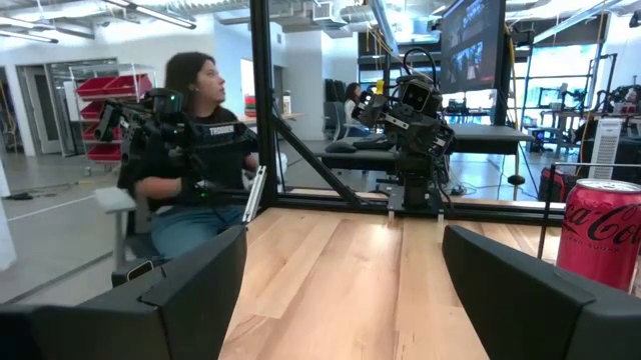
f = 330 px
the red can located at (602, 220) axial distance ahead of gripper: 204 mm.
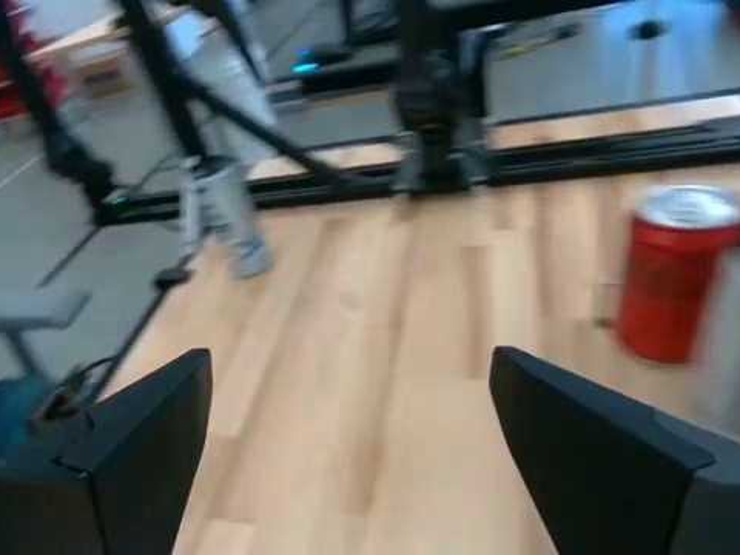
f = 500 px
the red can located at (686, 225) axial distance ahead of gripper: 199 mm.
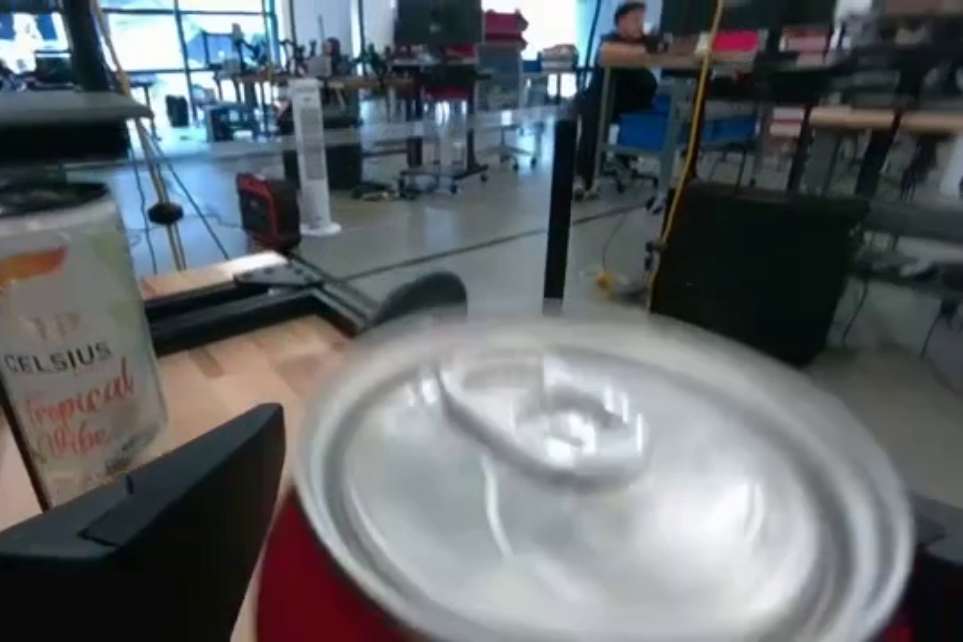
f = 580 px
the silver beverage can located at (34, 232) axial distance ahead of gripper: 104 mm.
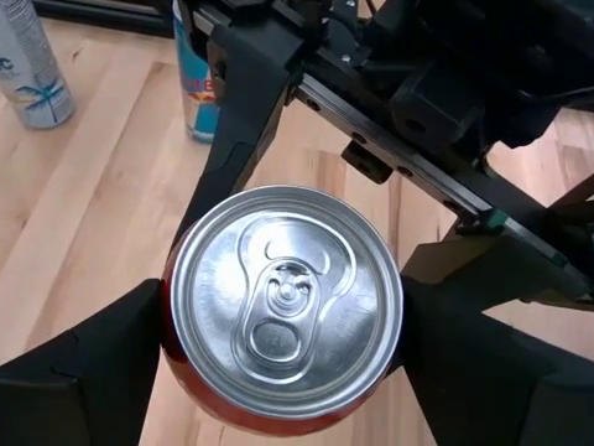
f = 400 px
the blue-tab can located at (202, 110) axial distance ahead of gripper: 282 mm.
